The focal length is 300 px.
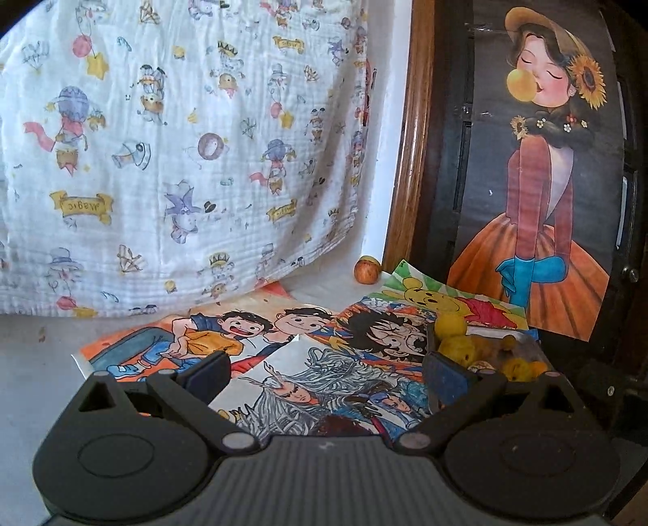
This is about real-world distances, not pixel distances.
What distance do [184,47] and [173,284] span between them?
287mm

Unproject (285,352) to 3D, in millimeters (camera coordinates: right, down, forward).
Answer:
(-48, 86, 349)

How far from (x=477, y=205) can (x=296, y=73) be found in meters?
0.717

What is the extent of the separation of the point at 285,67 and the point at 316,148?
15.4 centimetres

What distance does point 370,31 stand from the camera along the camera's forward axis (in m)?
0.580

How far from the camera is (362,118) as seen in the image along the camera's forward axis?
61.1 centimetres

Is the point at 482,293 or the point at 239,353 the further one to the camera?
the point at 482,293

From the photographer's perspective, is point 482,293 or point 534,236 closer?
point 534,236

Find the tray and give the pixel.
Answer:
[486, 332]

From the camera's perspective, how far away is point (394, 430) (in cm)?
23.6

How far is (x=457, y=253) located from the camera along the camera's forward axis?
0.924 meters

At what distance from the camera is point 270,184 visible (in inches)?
16.56

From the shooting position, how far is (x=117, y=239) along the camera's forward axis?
252 millimetres

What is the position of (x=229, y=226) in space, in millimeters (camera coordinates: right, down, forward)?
(-127, -71, 377)

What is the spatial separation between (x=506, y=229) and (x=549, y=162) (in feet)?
0.924

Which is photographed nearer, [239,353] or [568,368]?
[239,353]

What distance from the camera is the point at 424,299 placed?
67.1cm

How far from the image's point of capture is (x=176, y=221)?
308 mm
